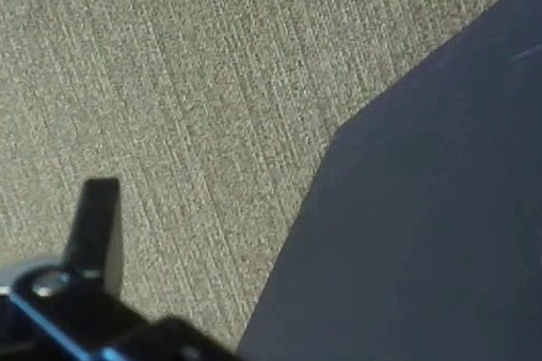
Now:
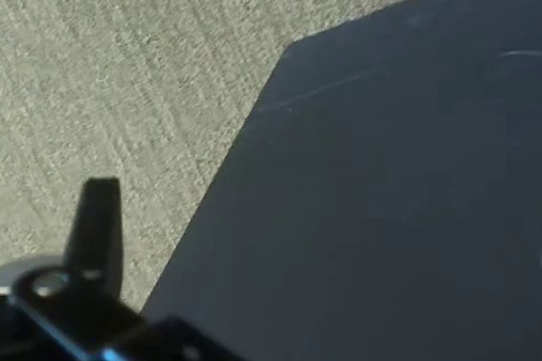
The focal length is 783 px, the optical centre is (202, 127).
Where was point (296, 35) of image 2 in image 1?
[340, 119]
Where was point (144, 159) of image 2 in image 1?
[171, 223]
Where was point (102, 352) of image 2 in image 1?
on the gripper
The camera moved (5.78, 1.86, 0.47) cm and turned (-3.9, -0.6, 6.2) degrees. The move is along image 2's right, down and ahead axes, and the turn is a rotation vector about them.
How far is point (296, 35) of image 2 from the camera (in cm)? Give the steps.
Same point in image 1: (340, 119)
Lens distortion: small
Without the rotation = (340, 119) rotated by (3.9, 0.6, -6.2) degrees = (344, 50)
Parallax in x = 344 - 296 = 48 px
Pixels from centre = 344 - 202 = 142 px
Depth = (focal length * move right - pixels from centre * move ahead) / parallax = (783 * 5.78 - 142 * 0.47) / 48 = (4525.74 - 66.74) / 48 = 4459 / 48 = 92.9 cm
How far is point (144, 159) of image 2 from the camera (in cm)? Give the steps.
Same point in image 1: (171, 223)
Lens distortion: small
Without the rotation = (171, 223) rotated by (3.9, 0.6, -6.2) degrees = (187, 172)
Parallax in x = 187 - 144 = 43 px
Pixels from centre = 187 - 202 = -15 px
Depth = (focal length * move right - pixels from centre * move ahead) / parallax = (783 * 5.78 - (-15) * 0.47) / 43 = (4525.74 - (-7.05)) / 43 = 4532.79 / 43 = 105.4 cm
